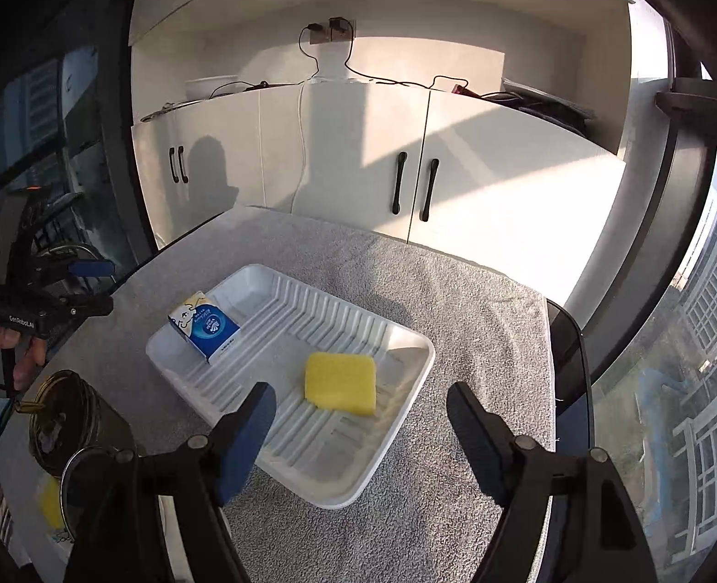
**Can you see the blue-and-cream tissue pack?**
yes

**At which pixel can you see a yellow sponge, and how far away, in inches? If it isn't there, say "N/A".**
(340, 382), 10 inches

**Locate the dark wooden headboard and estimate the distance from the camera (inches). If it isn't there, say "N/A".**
N/A

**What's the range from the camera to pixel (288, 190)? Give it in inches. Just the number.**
25

